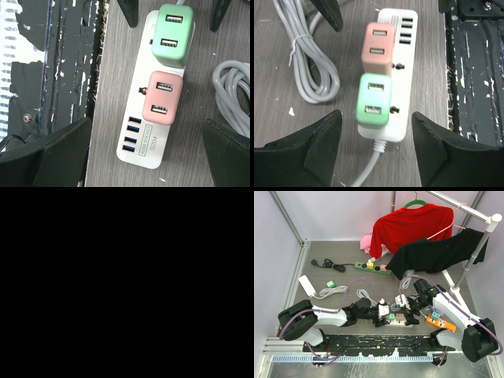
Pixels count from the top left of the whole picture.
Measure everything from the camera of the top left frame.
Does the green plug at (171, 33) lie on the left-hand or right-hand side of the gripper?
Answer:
right
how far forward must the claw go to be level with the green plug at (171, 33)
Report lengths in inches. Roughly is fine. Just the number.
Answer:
2
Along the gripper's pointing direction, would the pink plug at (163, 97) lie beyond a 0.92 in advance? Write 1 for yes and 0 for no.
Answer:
0
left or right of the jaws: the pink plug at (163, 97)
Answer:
right
